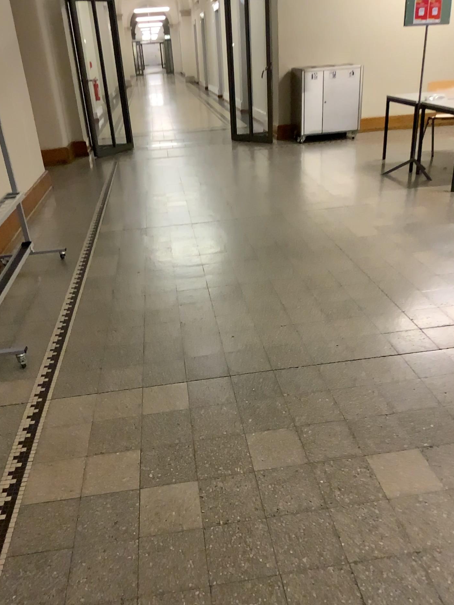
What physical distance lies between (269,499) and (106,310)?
170 centimetres

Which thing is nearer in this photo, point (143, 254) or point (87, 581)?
point (87, 581)

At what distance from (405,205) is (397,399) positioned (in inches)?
111

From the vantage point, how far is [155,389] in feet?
7.57

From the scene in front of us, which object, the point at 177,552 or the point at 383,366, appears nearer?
the point at 177,552

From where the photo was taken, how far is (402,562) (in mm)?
1470

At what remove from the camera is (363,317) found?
2.75 m

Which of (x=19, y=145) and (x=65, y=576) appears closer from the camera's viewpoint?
(x=65, y=576)

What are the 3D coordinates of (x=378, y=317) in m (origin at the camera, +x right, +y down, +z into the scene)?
(0.80, 0.08, 2.75)

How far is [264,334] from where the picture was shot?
268 centimetres

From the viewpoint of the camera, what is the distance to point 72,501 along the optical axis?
174cm

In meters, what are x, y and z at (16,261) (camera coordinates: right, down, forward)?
(-1.40, -0.27, 3.43)

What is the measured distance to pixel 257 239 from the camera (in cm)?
396

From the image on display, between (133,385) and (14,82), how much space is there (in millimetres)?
2721

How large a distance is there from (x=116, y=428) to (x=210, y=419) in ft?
1.25

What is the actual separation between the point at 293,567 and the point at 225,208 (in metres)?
3.63

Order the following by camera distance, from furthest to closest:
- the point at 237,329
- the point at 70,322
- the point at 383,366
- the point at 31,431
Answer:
the point at 70,322 > the point at 237,329 > the point at 383,366 > the point at 31,431

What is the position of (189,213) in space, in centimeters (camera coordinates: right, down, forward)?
(-34, -81, 466)

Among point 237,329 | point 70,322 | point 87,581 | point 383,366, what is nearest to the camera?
point 87,581

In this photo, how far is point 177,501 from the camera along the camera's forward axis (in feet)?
5.64

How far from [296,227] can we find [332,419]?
237 centimetres

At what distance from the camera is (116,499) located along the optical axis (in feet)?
5.70

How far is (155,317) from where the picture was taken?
2.93 metres
